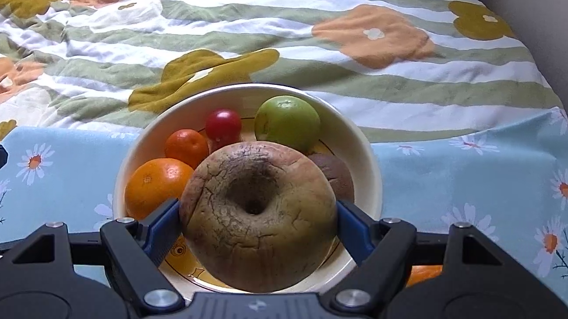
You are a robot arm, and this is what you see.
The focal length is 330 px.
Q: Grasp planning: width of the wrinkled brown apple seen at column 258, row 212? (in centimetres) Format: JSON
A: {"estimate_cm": 6.1}
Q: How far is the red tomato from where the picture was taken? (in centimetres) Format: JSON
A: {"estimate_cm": 27.7}
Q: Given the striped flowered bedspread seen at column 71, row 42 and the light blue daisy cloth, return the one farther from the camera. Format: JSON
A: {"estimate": "striped flowered bedspread"}
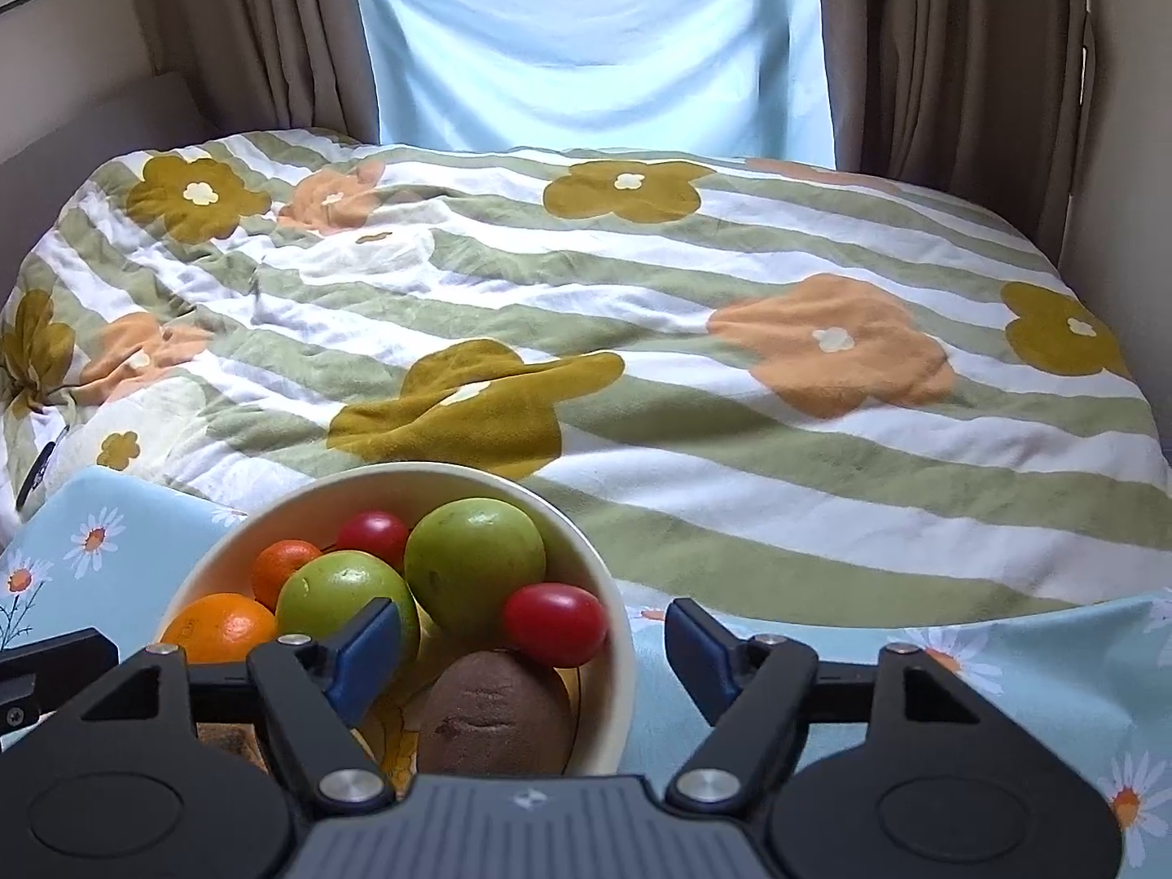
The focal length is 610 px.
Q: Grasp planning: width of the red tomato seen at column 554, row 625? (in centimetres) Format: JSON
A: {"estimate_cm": 3.5}
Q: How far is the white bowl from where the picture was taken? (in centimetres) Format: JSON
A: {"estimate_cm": 26.7}
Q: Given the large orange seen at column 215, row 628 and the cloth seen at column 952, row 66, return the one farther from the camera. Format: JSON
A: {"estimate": "cloth"}
